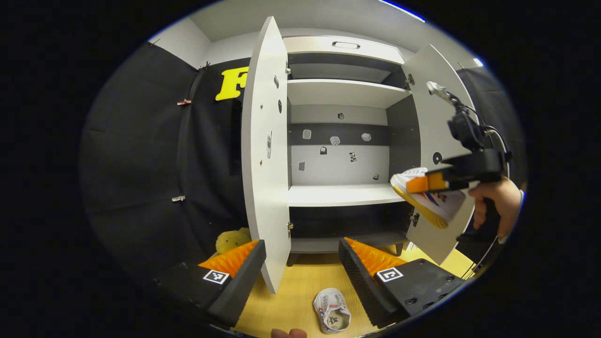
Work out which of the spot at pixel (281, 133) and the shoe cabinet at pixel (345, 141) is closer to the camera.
spot at pixel (281, 133)
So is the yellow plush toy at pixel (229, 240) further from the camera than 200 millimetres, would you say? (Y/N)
Y
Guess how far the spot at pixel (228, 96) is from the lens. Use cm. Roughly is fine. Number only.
80
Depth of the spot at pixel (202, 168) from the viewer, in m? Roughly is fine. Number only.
0.82
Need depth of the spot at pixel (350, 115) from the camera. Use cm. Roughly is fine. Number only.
65
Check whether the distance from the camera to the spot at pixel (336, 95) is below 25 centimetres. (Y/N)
N
